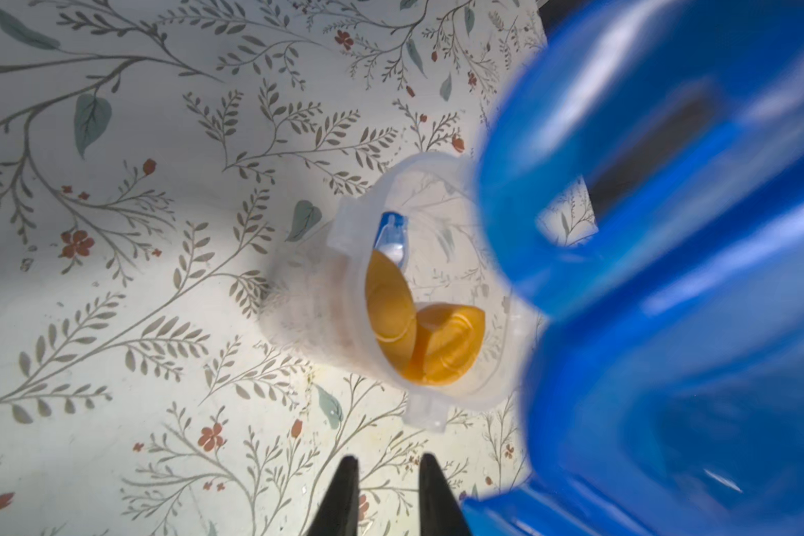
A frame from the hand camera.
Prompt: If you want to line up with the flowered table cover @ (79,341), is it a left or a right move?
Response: My answer: left.

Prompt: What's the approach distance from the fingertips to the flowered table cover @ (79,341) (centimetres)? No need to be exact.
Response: That'd be 7 cm.

